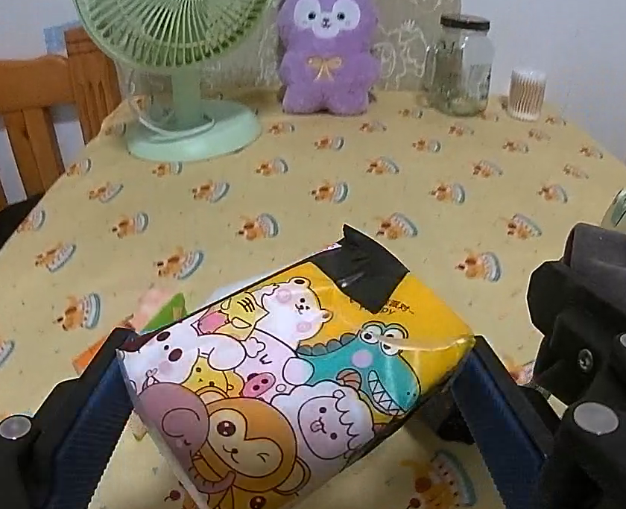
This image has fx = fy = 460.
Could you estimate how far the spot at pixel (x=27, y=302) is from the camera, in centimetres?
About 30.6cm from the camera.
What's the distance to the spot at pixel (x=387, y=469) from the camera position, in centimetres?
That's 21.5cm.
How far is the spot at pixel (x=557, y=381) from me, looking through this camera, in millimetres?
Approximately 101mm.
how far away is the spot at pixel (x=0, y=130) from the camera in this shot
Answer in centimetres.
Somewhere near 68.4cm.
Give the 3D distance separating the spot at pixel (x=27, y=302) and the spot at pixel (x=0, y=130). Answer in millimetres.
Around 583mm.
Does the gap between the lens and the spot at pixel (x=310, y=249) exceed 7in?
Yes
